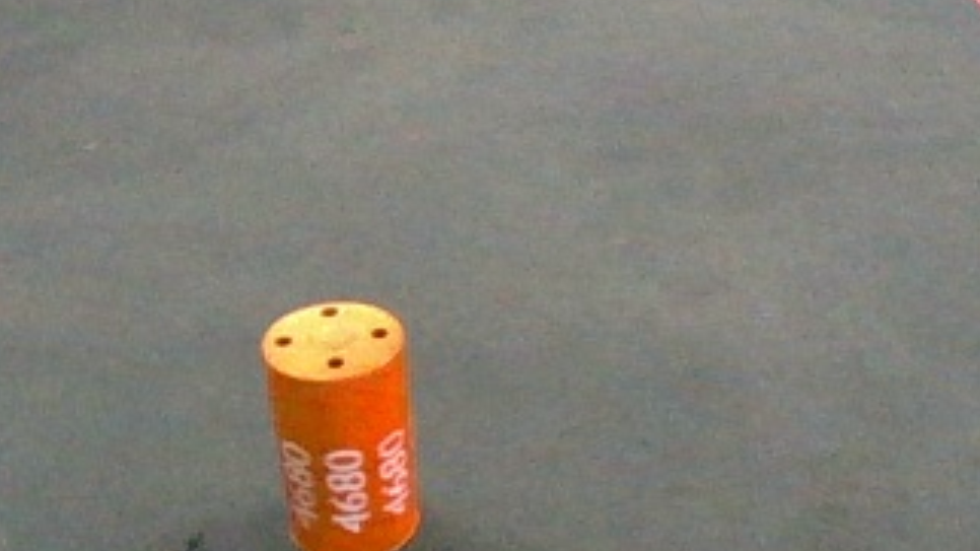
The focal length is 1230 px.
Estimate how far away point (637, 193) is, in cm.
69.6
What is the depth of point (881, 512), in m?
0.45
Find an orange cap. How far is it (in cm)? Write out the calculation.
Location: (342, 433)
Edge pixels: (279, 442), (412, 427)
Apparent span = √((412 - 279)² + (442 - 427)²) = 134 px
Physical span ≈ 4.3 cm
Depth = focal length × physical span / apparent span = 1230 × 4.3 / 134 = 39.5 cm
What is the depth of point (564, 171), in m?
0.71
